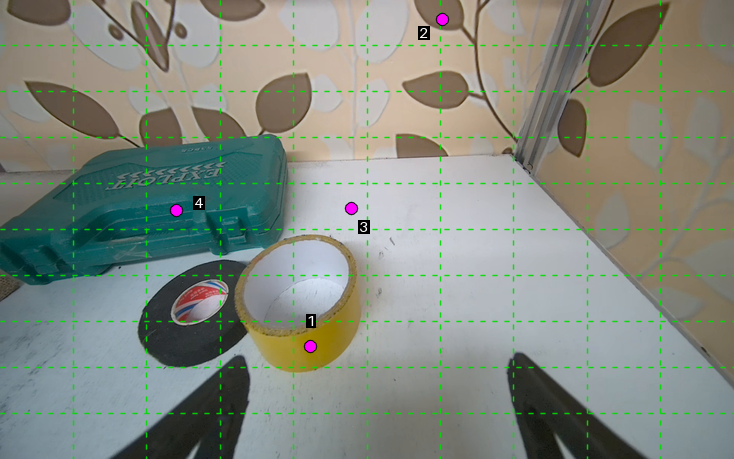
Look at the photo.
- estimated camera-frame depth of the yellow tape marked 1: 0.18 metres
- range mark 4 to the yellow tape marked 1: 0.21 metres
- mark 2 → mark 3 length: 0.29 metres
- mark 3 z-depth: 0.36 metres
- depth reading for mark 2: 0.37 metres
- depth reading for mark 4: 0.27 metres
